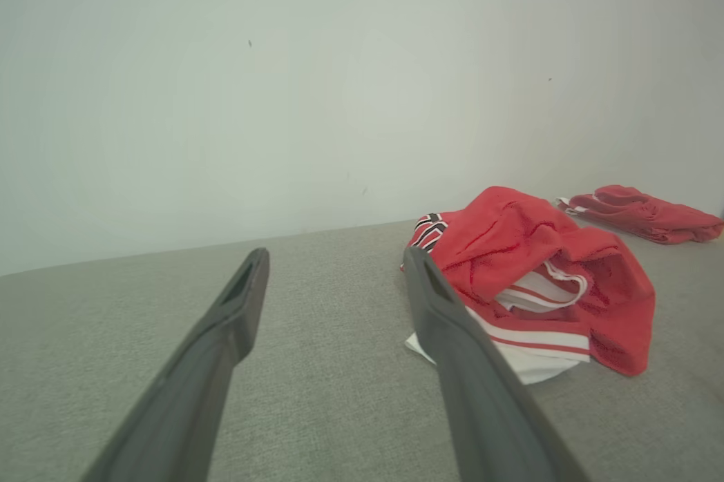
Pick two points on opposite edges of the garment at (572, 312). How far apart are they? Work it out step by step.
Physical span ~ 17.7 cm
Opposite edges: (474, 200), (628, 376)
Apparent span = sqrt((628 - 474)**2 + (376 - 200)**2) = 234 px
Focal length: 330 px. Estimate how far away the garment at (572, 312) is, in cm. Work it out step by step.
Distance from the camera = focal length * physical span / apparent span = 330 * 17.7 / 234 = 25.0 cm
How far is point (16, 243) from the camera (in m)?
0.508
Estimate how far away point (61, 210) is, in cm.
50.8
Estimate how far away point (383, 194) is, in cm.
65.5
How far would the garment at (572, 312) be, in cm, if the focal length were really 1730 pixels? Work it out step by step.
Distance from the camera = focal length * physical span / apparent span = 1730 * 17.7 / 234 = 130.9 cm
